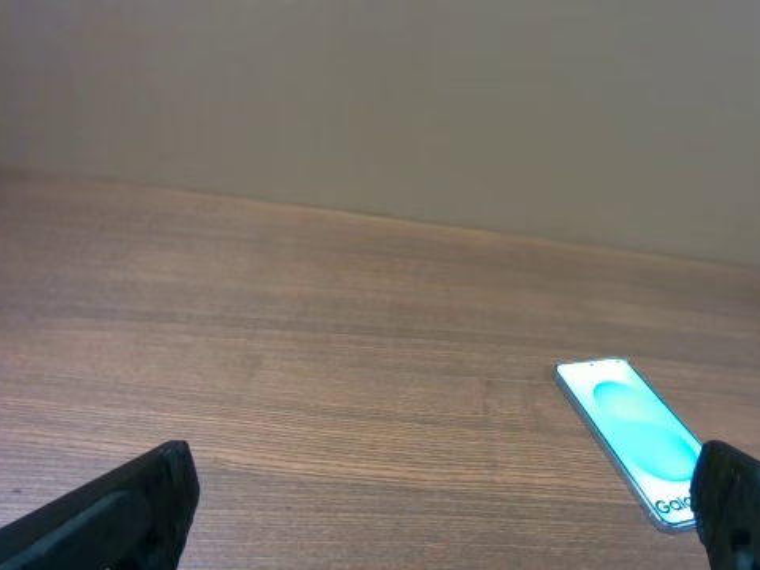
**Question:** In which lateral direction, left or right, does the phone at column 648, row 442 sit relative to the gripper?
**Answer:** Right

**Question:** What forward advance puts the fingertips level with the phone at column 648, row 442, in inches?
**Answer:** 8 in

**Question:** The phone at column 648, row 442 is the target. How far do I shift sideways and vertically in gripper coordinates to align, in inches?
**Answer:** Right 5 in; down 7 in

